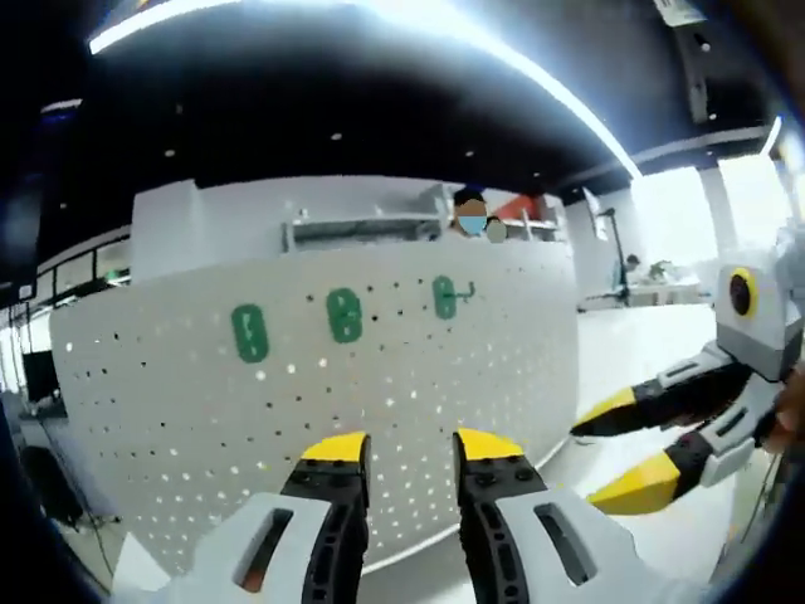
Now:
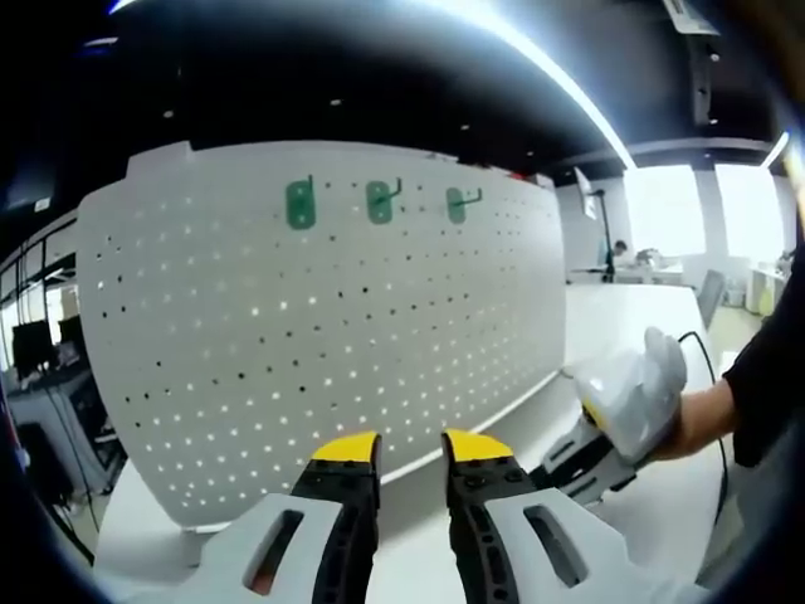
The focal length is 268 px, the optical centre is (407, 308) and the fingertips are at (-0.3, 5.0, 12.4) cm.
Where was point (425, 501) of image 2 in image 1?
[433, 580]
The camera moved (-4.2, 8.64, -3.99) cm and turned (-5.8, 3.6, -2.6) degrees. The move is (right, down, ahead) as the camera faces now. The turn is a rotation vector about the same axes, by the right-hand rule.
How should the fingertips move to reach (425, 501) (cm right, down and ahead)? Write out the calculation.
Match in image 1: (433, 580)
Lens distortion: too large to triangulate
Estimated depth ~ 23.9 cm
Right of the camera ~ 2.0 cm
Down from the camera ~ 21.3 cm
Offset = (right, down, depth) - fingertips = (2.0, 21.3, 23.9) - (-0.3, 5.0, 12.4) = (2.3, 16.3, 11.5) cm
Between the fingers? no
